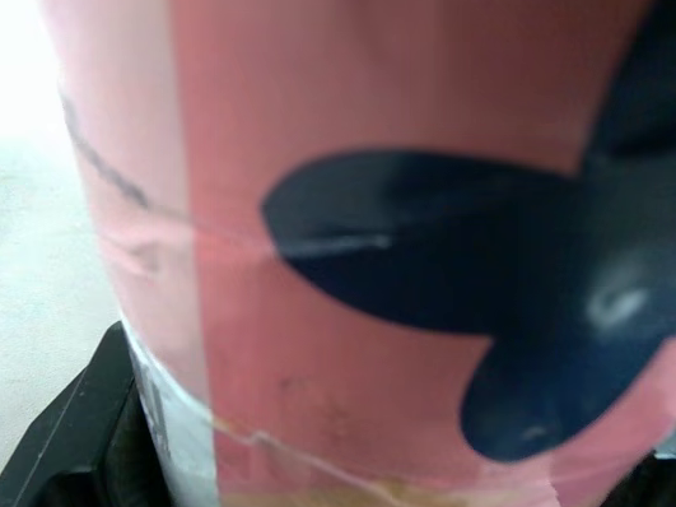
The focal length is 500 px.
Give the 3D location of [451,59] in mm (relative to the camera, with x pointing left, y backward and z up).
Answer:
(-10, -43, 17)

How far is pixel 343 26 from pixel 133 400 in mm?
50

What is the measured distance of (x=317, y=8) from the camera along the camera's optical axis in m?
0.042

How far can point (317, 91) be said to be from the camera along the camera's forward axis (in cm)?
4.5

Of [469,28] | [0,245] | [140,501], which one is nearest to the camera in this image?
[469,28]

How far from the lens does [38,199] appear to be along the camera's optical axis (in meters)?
0.137

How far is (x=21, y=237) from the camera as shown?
12.6cm

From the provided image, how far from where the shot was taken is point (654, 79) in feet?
0.152

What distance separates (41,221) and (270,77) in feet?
0.376

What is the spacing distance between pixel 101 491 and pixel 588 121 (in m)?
0.065

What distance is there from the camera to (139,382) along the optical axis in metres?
0.062

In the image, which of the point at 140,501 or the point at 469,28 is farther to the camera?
the point at 140,501

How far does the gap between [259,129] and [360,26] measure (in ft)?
0.041

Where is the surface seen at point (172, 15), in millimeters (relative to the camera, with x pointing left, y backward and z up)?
(15, -44, 21)

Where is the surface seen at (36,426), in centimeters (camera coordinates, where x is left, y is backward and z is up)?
(3.8, -6.0, -2.2)

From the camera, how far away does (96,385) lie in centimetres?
6.3

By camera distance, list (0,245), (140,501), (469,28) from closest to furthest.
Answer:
(469,28) < (140,501) < (0,245)

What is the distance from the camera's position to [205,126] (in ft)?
0.155

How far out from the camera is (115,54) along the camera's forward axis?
4.8cm

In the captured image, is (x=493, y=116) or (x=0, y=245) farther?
(x=0, y=245)

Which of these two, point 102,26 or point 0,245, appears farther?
point 0,245

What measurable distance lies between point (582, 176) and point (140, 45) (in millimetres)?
43
